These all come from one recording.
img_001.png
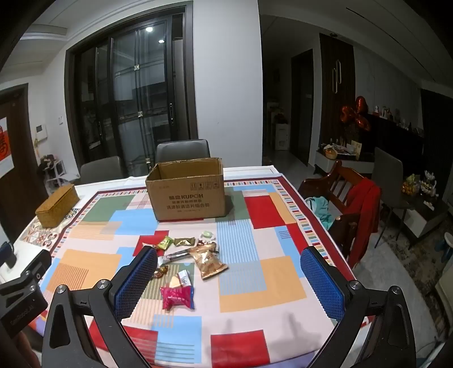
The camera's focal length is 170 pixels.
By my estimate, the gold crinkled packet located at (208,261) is 37.0 cm from the camera.
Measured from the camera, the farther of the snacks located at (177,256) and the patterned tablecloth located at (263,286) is the snacks.
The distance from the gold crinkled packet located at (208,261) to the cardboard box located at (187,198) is 20.8 cm.
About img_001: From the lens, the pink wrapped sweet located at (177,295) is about 29.3 cm away.
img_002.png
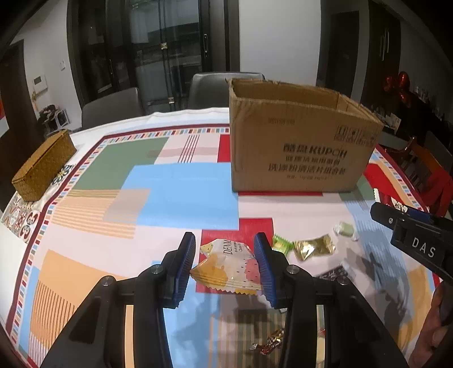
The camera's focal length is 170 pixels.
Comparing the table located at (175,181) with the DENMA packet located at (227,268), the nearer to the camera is the DENMA packet.
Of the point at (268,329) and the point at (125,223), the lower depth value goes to the point at (268,329).
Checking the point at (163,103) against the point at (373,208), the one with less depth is the point at (373,208).
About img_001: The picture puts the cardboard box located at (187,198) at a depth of 50.6 cm.
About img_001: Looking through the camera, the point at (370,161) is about 207.2 cm away.
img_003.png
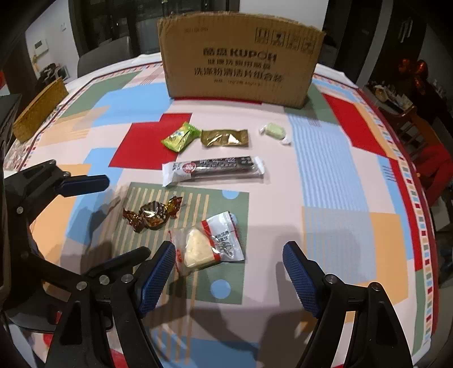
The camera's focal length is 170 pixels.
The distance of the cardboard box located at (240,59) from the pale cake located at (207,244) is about 24.0 cm.
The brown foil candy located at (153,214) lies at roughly 14.5 cm from the camera.
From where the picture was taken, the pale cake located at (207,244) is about 13.9 cm away.
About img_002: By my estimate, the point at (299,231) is 22.3 cm from the camera.
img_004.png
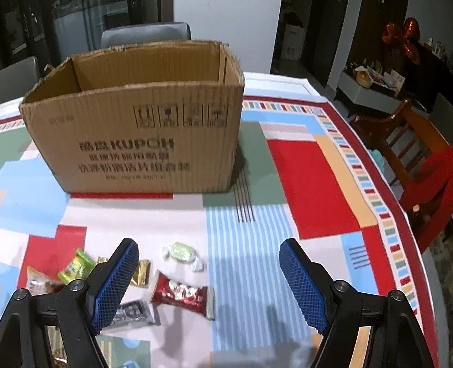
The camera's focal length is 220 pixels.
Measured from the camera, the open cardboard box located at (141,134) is 18.9 cm away.
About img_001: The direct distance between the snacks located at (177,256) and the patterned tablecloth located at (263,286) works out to 21.9 cm.
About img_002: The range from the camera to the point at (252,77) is 69.9 cm.
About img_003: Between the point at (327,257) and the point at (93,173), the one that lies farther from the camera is the point at (93,173).
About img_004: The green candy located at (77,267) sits 18.1 cm from the camera.
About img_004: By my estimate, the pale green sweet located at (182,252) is 21.4 cm from the camera.
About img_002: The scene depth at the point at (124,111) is 62.8 cm.
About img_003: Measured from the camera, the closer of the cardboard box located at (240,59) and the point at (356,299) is the point at (356,299).
